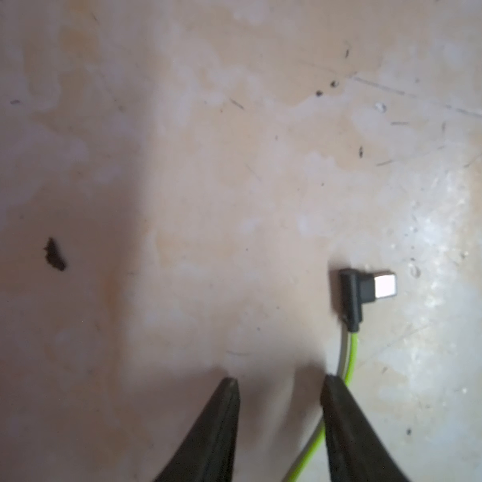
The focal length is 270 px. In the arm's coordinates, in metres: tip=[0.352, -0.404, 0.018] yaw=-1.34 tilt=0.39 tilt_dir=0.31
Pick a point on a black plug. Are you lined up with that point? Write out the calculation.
Black plug: at (362, 286)
Where the gripper would land: (280, 381)
Error right in the image ≈ 0.029 m
Error up in the image ≈ 0.034 m
Image right, in the arm's axes = (cos(yaw), sin(yaw)) = (cos(-1.34), sin(-1.34)) = (0.229, -0.973)
Image up, in the arm's axes = (-sin(yaw), cos(yaw)) = (0.973, 0.229)
Move = error right × image right + error up × image up = 0.029 × (0.229, -0.973) + 0.034 × (0.973, 0.229) = (0.040, -0.020) m
Target = tip + move = (0.352, -0.404) + (0.040, -0.020) = (0.392, -0.424) m
Distance to move = √(0.040² + (-0.020)²) = 0.045 m
Lined up (within 0.02 m)? 0.045 ≥ 0.02, so no
